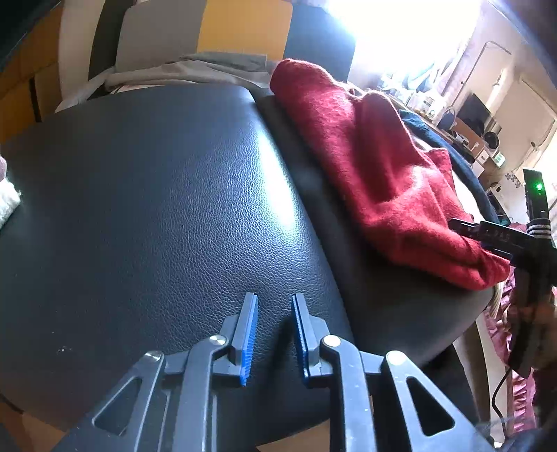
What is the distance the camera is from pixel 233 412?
94 mm

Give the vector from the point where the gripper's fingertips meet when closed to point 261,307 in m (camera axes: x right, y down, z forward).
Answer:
(-0.007, 0.008, 0.006)

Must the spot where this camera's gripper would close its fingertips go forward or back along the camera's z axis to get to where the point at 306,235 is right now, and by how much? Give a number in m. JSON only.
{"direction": "forward", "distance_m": 0.049}

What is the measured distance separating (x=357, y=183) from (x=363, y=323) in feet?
0.416

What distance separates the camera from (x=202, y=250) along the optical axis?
0.150 meters

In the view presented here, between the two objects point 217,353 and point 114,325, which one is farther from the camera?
point 114,325

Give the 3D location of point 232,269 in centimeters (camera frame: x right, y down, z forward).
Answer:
(-2.8, 1.9, 14.7)

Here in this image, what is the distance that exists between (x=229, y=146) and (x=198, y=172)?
6.2 cm

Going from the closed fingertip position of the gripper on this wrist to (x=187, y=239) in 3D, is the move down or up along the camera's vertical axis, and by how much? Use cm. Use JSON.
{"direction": "up", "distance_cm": 3.7}

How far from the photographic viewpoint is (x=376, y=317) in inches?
5.68

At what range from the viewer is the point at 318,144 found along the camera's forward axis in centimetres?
22.2

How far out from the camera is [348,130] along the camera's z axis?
21.7 centimetres

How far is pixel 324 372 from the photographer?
68 mm

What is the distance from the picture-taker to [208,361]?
0.217 feet

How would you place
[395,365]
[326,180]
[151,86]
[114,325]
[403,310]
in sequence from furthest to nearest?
[151,86] > [326,180] > [403,310] > [114,325] > [395,365]

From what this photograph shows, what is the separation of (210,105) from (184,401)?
1.239 ft

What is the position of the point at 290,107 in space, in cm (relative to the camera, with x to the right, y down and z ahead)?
(2.5, -20.2, 27.4)

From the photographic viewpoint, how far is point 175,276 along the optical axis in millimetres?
134

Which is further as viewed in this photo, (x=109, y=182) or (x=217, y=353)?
(x=109, y=182)

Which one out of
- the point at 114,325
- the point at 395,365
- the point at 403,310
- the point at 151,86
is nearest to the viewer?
the point at 395,365

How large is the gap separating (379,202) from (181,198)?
175 millimetres

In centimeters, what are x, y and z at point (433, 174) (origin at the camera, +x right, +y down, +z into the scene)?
(20.6, -8.8, 21.1)

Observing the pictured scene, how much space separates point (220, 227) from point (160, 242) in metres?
0.048

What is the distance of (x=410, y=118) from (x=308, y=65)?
348mm

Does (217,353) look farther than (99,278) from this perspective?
No

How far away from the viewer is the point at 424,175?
0.194 meters

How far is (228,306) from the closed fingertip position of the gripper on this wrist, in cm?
3.0
